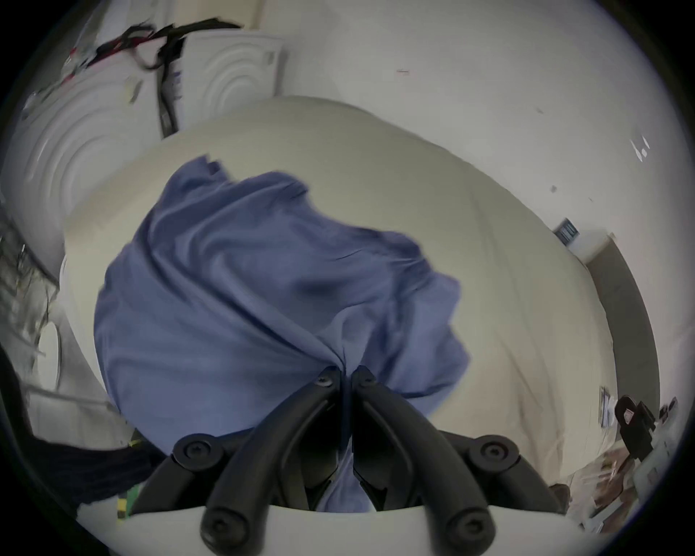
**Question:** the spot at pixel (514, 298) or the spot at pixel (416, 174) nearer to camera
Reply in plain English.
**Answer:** Looks like the spot at pixel (514, 298).

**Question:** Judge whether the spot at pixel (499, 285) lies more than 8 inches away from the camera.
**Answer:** yes

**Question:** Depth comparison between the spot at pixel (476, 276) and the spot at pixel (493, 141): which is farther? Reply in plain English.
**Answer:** The spot at pixel (493, 141).

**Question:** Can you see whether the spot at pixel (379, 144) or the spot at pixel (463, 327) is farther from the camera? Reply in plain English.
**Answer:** The spot at pixel (379, 144), it's more distant.

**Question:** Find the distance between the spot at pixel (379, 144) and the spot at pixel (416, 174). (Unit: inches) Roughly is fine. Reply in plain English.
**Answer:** 7 inches

